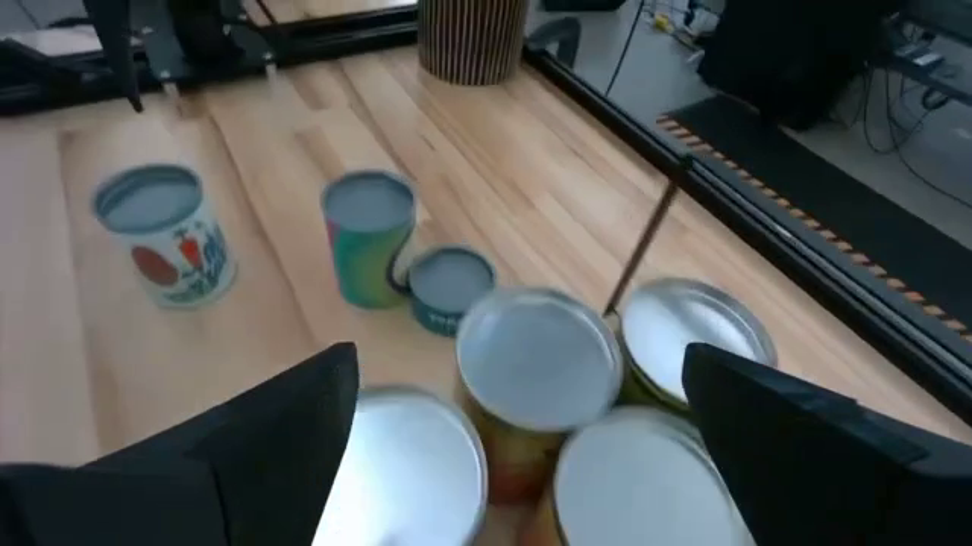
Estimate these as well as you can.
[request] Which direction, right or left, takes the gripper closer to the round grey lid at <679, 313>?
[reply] right
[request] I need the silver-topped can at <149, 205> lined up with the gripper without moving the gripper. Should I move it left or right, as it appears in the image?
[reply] right
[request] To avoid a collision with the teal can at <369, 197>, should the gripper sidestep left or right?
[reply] right
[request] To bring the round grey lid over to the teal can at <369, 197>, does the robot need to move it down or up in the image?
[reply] up
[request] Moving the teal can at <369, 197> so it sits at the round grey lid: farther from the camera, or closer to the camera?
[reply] closer
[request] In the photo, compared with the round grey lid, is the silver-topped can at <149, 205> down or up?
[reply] up
